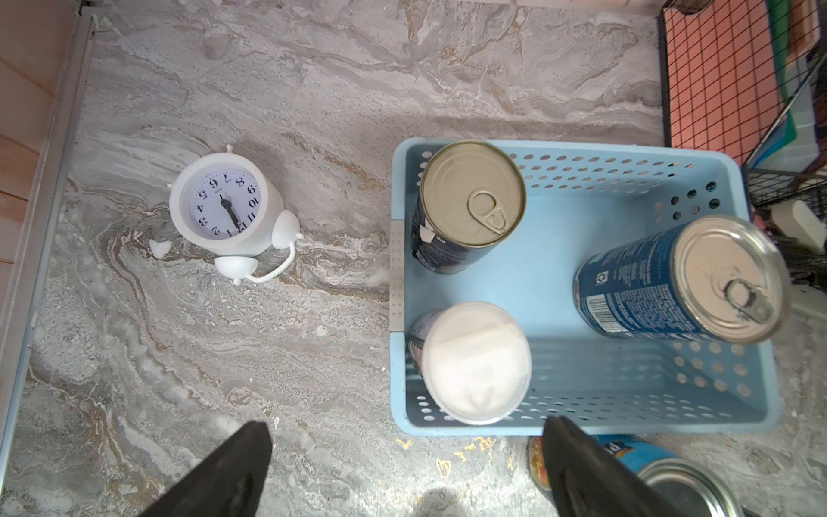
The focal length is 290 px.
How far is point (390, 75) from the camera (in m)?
0.336
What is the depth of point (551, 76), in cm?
34.7
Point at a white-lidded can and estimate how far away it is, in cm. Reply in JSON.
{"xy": [477, 363], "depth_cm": 16.8}
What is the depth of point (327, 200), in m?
0.307
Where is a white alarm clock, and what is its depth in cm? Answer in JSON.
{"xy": [224, 210], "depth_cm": 27.1}
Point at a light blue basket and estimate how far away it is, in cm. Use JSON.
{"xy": [626, 384], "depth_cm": 29.1}
